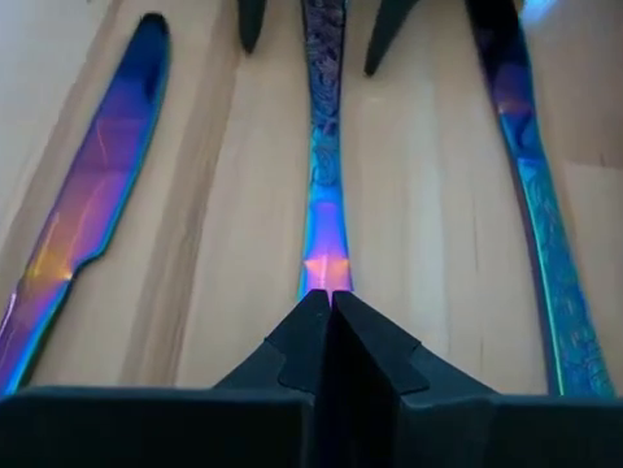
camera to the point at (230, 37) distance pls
15.8 cm
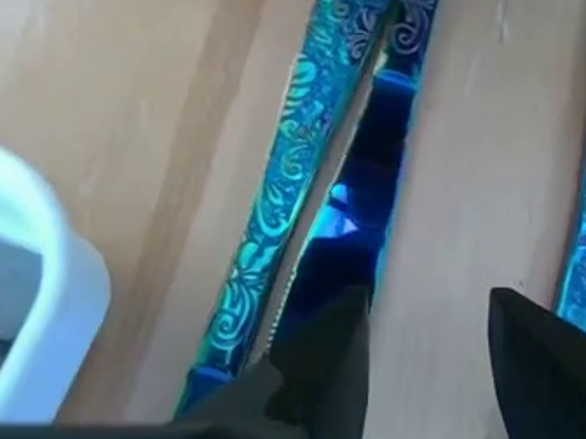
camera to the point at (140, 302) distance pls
13.5 cm
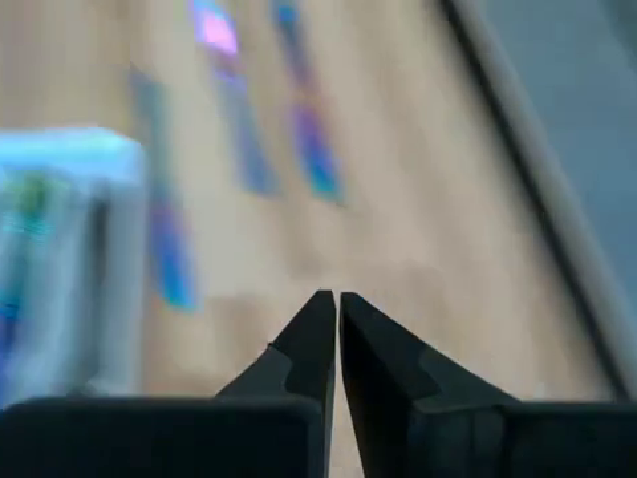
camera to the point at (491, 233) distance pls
37.8 cm
